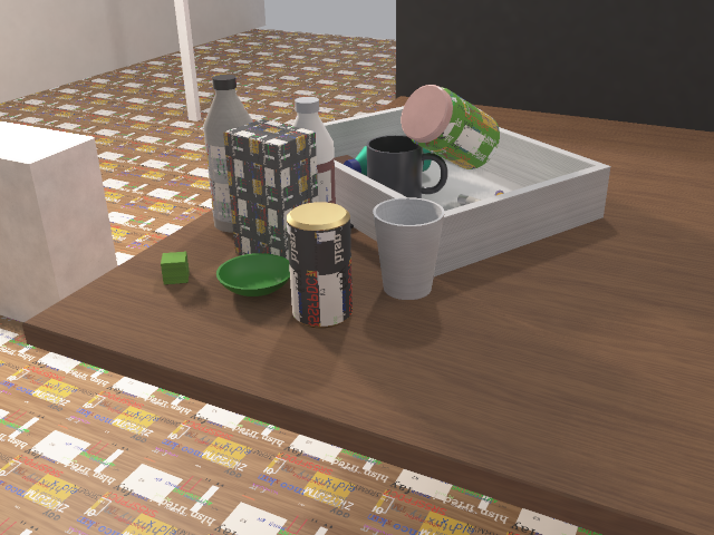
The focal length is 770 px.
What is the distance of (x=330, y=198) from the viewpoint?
0.99m

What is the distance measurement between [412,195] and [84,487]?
3.389 feet

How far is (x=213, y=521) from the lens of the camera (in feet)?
5.08

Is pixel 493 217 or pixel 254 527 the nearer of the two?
pixel 493 217

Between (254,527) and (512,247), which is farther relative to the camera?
(254,527)

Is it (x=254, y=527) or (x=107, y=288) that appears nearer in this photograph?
(x=107, y=288)

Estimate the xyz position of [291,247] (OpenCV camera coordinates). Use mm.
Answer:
(-67, -20, 794)

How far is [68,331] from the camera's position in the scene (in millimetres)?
828

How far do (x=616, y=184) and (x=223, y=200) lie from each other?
59.5cm

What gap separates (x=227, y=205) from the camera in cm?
102.8

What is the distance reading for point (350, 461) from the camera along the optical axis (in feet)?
5.56

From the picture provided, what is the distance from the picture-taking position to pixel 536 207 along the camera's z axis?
981mm

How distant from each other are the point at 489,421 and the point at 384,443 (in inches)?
3.77

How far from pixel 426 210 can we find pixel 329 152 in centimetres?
16.1

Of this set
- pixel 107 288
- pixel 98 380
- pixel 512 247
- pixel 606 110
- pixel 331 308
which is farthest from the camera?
pixel 98 380

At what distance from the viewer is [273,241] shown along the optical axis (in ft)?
3.06

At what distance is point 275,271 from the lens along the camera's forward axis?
926mm

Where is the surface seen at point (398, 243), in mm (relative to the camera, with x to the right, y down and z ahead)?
(45, -26, 835)

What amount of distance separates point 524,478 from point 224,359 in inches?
12.62

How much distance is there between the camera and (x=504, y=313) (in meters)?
0.85

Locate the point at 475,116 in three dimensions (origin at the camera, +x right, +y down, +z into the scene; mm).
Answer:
(159, -202, 1030)

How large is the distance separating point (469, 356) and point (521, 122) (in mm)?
809

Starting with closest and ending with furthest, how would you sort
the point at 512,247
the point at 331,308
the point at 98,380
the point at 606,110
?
1. the point at 331,308
2. the point at 512,247
3. the point at 606,110
4. the point at 98,380
